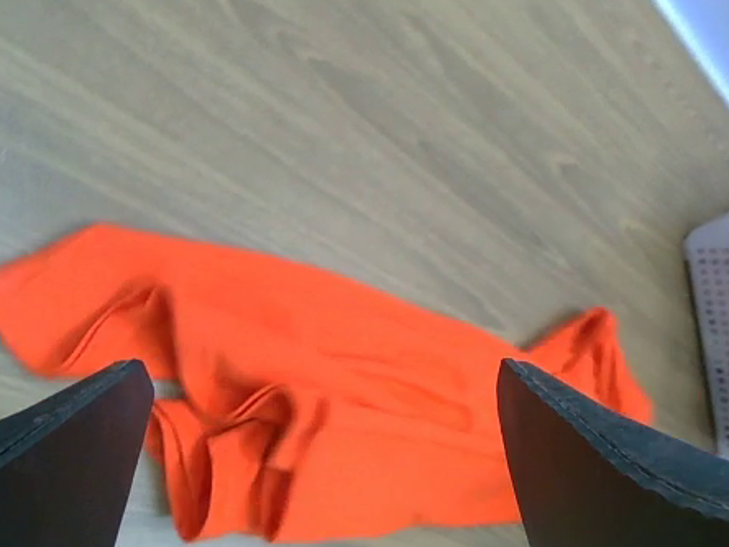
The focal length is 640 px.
What is the Euclidean distance between the point at column 171, row 414 and the orange t-shirt at column 309, row 393 in millimetres?

Roughly 70 mm.

Is the orange t-shirt at column 309, row 393 set back farther from the camera than the point at column 577, row 404?

Yes

Depth-wise, the point at column 365, row 490 or the point at column 171, row 414: which comes first?

The nearer one is the point at column 171, row 414.

